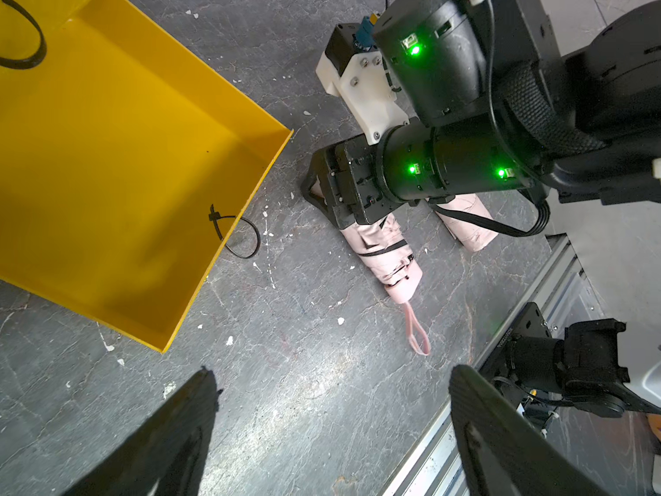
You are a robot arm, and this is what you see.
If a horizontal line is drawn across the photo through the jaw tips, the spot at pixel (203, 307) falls above it.
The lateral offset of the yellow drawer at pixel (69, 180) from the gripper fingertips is 20.2cm to the left.
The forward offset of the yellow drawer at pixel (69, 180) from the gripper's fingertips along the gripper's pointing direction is 15.2cm.
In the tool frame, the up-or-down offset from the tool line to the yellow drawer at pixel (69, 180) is 1.2cm up.
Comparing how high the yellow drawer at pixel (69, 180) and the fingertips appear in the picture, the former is higher.
